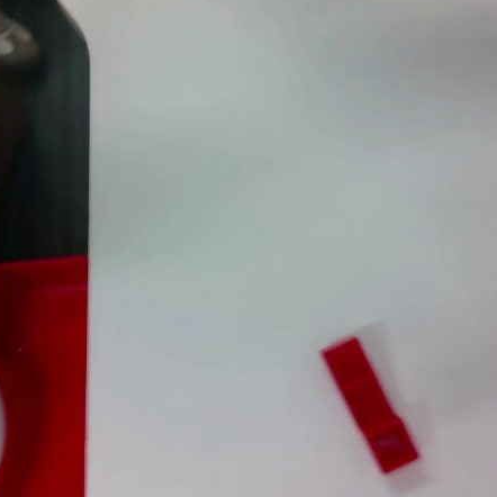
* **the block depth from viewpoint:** 26 centimeters
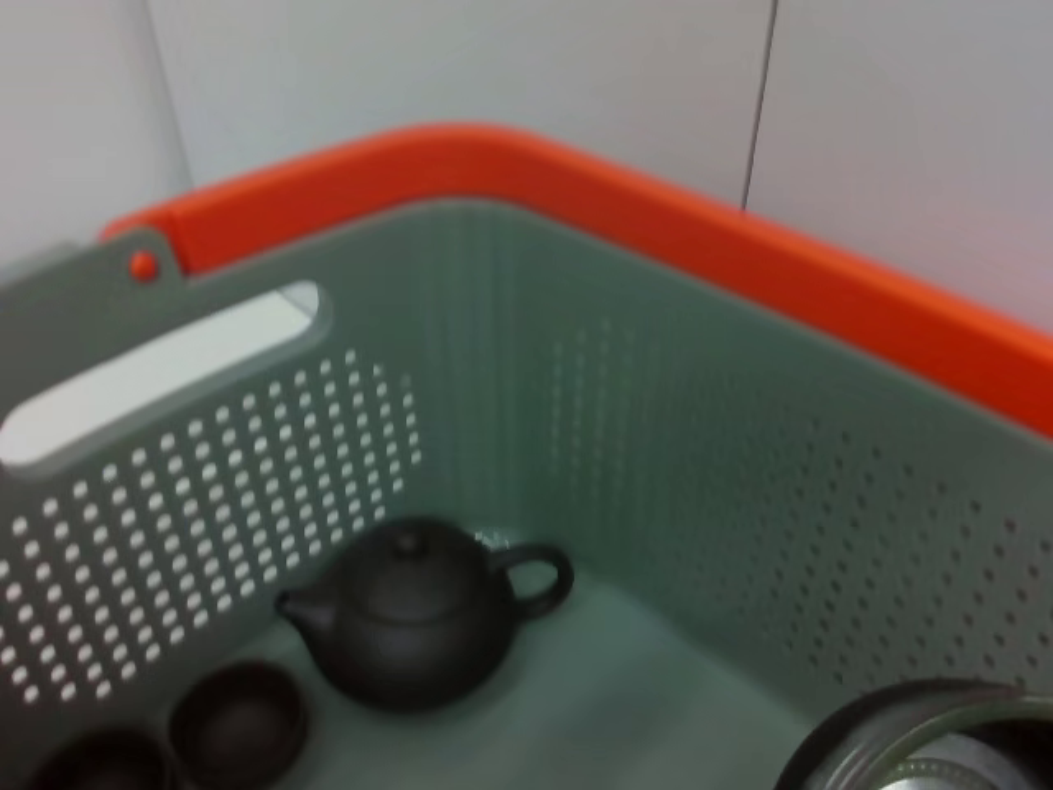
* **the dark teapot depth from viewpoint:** 37 centimeters
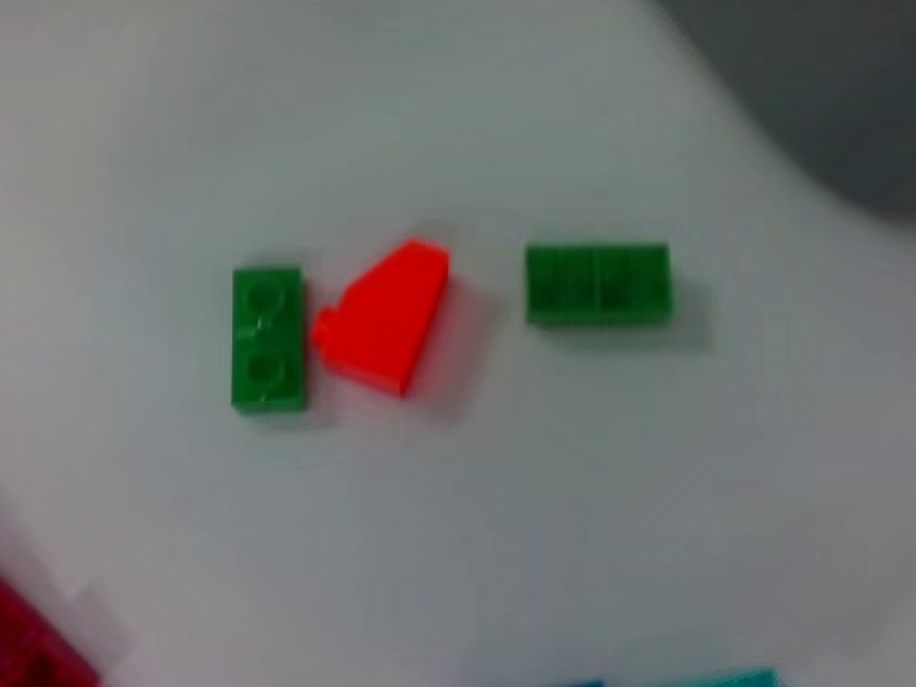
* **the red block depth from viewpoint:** 22 centimeters
